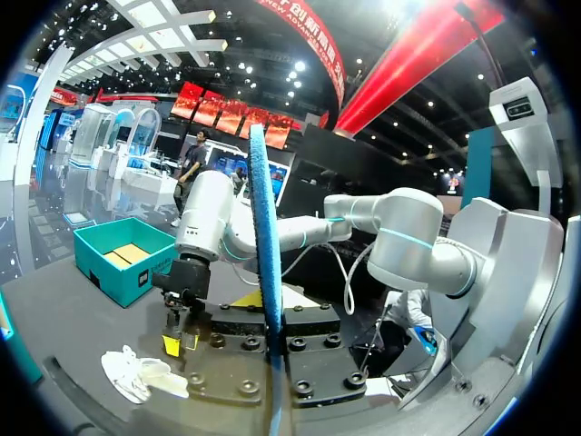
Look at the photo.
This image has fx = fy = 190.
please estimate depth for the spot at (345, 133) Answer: approximately 213.8 inches
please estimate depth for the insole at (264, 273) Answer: approximately 3.2 inches
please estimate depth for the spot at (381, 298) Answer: approximately 109.1 inches
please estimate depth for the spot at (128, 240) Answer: approximately 27.2 inches
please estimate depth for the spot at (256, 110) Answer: approximately 245.4 inches
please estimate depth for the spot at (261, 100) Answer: approximately 243.5 inches
